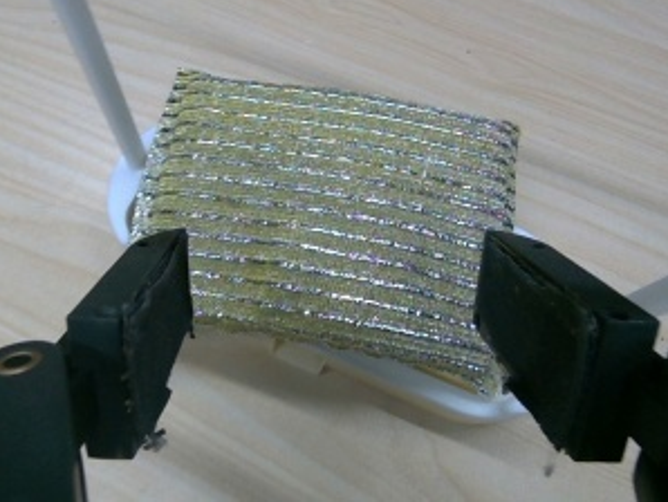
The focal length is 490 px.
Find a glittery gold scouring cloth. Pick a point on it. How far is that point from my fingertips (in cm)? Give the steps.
Where the fingertips would meet: at (329, 261), depth ~ 11.2 cm
Glittery gold scouring cloth: at (335, 191), depth ~ 15.0 cm
Ahead = object depth - fingertip depth = 15.0 - 11.2 = 3.8 cm
Right of the fingertips ~ 0.5 cm
Down from the fingertips ~ -1.9 cm
Total distance = sqrt(ahead**2 + right**2 + down**2) = sqrt(3.8**2 + 0.5**2 + (-1.9)**2) = 4.3 cm
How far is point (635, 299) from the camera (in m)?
0.112
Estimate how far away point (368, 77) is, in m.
0.236
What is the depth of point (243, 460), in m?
0.160
